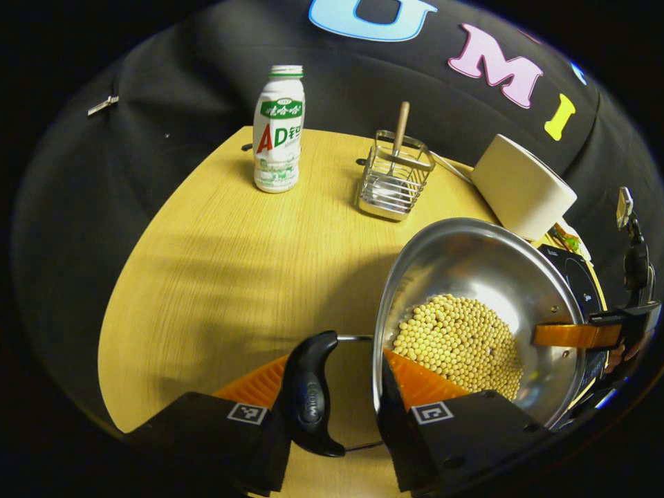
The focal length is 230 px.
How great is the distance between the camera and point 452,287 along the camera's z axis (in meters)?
0.21

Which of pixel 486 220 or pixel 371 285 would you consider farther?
pixel 486 220

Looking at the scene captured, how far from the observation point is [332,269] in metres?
0.22

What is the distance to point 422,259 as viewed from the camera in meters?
0.18

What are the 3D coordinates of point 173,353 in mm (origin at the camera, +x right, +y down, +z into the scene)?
(-136, 98, 131)

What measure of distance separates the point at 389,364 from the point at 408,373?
1.3cm

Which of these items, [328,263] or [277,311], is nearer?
[277,311]

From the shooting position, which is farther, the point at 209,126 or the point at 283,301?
the point at 209,126

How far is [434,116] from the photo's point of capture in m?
0.49

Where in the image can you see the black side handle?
[310,400]

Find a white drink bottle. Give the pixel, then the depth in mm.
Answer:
(278,139), 218 mm

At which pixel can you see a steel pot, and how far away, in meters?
[485,270], 0.205 meters

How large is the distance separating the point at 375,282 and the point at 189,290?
0.600 ft

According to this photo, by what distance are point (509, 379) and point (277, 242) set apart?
315 millimetres

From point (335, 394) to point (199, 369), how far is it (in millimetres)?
112

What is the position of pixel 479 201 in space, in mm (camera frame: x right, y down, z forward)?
(318, -120, 398)

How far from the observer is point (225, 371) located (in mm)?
136

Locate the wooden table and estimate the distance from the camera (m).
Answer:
(209, 277), 0.188 m

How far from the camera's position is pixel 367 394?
0.14 m

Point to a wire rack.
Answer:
[393, 180]

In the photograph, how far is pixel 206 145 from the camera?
492 mm

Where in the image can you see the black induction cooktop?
(579, 277)

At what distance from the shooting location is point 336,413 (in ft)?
0.42
